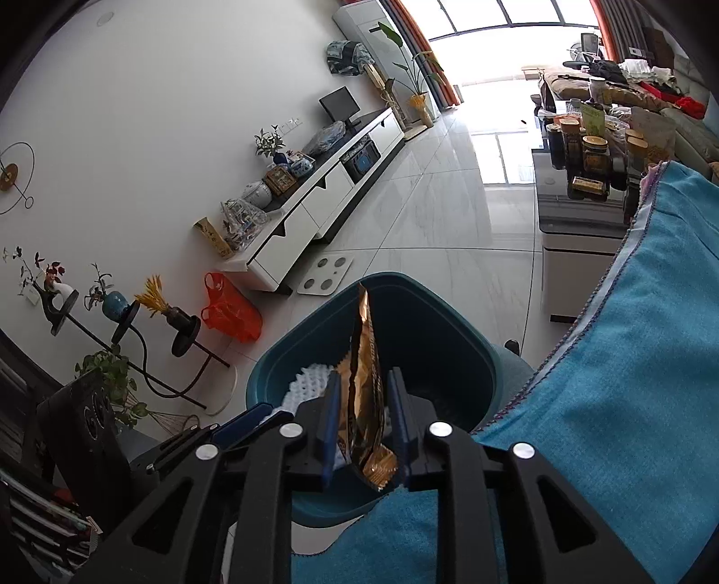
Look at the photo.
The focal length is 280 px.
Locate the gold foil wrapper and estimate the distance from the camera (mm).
(366, 382), 121 millimetres

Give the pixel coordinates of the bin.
(432, 324)

